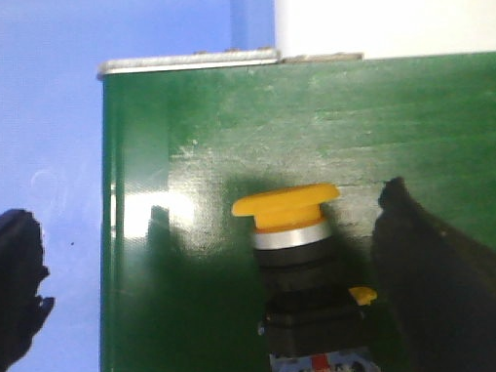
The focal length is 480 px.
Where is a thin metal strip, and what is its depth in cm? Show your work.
Location: (188, 61)
Opposite edges: (99, 70), (279, 54)
Size in the image = √((279 − 99)² + (70 − 54)²) = 181 px
Actual size ≈ 8.0 cm
Distance = focal length × actual size / size in the image = 480 × 8.0 / 181 = 21.2 cm
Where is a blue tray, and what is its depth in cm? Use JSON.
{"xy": [13, 90], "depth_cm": 28.5}
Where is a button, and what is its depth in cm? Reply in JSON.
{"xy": [289, 251], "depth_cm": 17.4}
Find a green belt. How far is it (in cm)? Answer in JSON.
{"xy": [440, 130], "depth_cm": 19.1}
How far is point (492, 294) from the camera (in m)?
0.068
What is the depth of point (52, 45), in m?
0.286
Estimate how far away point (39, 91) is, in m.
0.283
